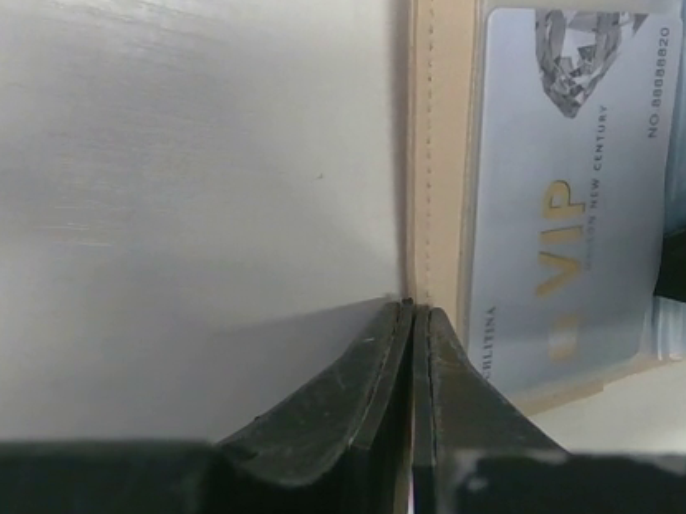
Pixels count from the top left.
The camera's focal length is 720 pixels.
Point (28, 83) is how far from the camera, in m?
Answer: 0.117 m.
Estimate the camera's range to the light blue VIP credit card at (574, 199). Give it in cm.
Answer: 16.1 cm.
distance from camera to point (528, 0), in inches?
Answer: 5.7 in.
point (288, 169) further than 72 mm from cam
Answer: Yes.
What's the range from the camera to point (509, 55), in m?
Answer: 0.145 m.
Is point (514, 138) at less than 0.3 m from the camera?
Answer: Yes.
